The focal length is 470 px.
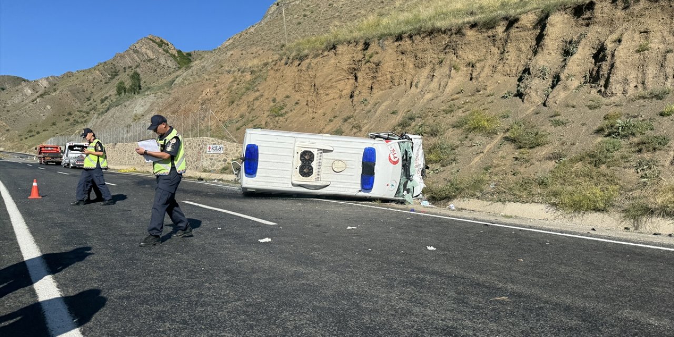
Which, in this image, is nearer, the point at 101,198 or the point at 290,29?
the point at 101,198

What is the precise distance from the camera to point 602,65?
17000 mm

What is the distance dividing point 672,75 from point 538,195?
7.62 meters

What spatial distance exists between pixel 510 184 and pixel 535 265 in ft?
26.0

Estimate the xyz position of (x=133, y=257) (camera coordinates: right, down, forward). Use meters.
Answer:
(-2.53, 1.10, 5.81)

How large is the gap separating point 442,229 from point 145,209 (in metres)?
6.48

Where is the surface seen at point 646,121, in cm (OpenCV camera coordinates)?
(911, -139, 1375)

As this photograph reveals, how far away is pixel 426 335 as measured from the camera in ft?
11.2

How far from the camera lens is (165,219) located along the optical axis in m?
8.92

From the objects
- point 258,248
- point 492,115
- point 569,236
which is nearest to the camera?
point 258,248

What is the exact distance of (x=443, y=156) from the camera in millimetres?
16984

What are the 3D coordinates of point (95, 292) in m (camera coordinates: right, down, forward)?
(-2.26, 1.16, 4.37)

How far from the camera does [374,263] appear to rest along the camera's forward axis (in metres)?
5.61

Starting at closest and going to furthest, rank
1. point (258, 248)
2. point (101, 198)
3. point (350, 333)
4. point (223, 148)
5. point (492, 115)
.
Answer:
point (350, 333) < point (258, 248) < point (101, 198) < point (492, 115) < point (223, 148)

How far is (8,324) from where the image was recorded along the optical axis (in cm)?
361

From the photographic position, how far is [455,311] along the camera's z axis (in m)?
3.92

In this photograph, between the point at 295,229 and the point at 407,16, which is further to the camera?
the point at 407,16

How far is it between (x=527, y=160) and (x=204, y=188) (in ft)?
36.5

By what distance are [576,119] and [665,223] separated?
7.64 metres

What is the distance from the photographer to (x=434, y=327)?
3568 millimetres

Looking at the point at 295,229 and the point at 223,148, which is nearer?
the point at 295,229

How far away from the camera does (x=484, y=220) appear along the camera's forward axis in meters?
9.71

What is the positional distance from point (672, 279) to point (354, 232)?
4.34 m
